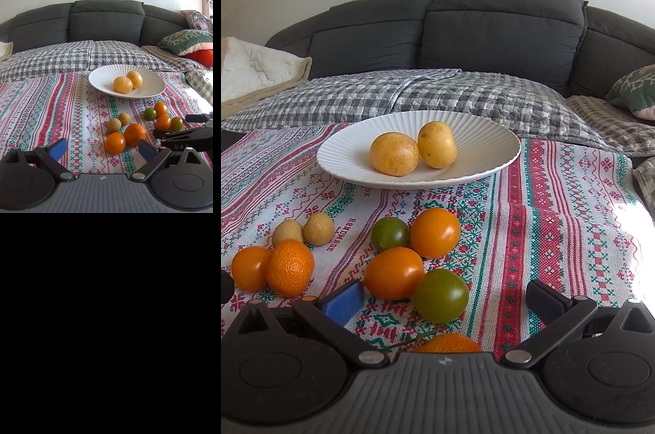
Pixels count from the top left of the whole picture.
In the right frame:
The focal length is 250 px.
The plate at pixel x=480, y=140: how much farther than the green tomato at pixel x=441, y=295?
by 15.9 cm
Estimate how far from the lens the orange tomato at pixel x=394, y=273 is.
Around 13.4 cm.
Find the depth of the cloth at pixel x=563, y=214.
I'd estimate 19.0 cm.
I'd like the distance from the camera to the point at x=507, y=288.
14.6 cm or so.
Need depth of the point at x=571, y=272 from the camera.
Maybe 15.4 cm.
